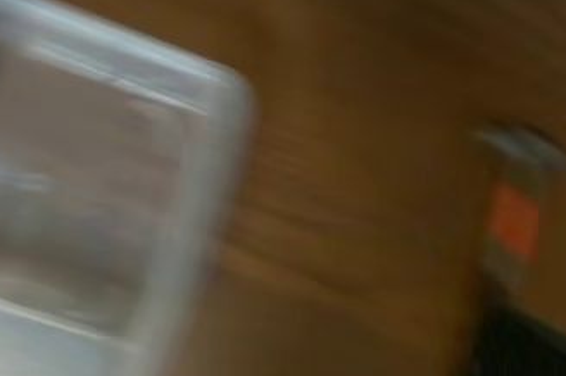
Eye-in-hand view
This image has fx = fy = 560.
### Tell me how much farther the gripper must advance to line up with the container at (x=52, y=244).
233 millimeters.

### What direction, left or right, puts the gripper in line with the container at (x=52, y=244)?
Left.

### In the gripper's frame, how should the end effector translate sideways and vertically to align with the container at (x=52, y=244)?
Left: 99 millimeters, down: 137 millimeters.

